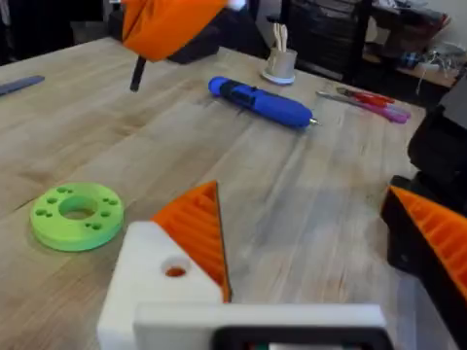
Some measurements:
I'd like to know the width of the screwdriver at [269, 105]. around 1.6 in
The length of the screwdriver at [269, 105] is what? around 8.6 in
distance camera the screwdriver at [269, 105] around 24.8 in
